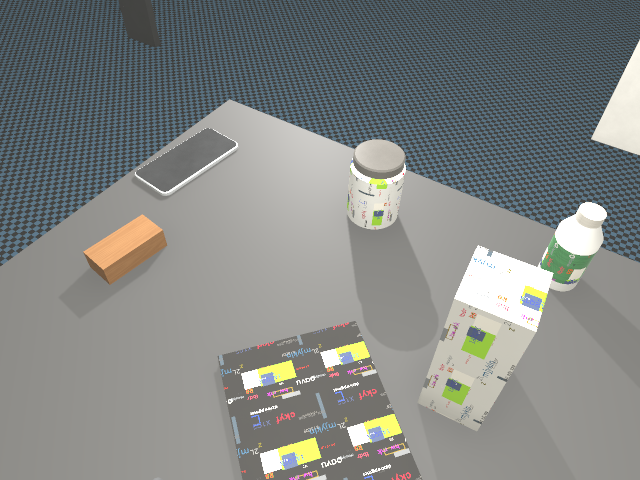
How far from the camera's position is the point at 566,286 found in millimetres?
666

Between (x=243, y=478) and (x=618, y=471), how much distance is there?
0.37 m

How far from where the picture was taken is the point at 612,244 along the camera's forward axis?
1740 millimetres

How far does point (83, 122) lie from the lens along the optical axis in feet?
7.01

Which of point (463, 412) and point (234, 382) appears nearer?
point (463, 412)

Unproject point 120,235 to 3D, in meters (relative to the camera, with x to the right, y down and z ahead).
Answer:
(-0.259, -0.006, 0.682)

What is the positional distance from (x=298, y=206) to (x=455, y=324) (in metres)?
0.37

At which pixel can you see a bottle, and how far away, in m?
(574,246), 0.616 m

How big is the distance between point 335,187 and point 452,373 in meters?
0.38

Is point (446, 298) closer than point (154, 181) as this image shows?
Yes

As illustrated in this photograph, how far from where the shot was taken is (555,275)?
659 millimetres

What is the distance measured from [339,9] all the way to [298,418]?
2.76m

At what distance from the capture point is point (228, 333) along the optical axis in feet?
2.04

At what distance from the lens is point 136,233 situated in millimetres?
685

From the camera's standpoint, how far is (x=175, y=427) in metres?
0.54

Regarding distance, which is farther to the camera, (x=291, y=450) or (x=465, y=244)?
(x=465, y=244)

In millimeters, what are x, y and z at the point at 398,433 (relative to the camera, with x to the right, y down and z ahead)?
(80, 197, 535)

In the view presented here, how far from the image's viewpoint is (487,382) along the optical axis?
1.576ft

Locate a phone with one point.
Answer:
(186, 161)
